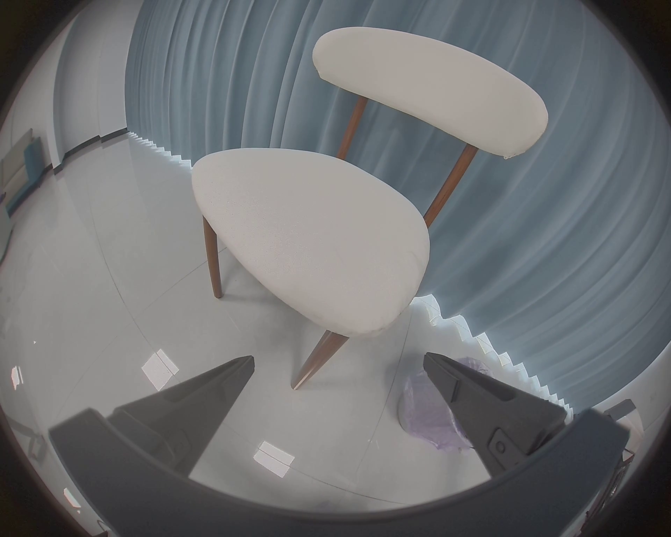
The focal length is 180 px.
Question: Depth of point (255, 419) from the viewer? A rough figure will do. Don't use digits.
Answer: thirty-six centimetres

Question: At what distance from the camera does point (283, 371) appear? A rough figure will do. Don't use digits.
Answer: forty-six centimetres

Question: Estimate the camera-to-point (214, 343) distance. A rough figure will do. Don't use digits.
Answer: forty-four centimetres

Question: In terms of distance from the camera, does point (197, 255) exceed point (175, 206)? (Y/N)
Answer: N

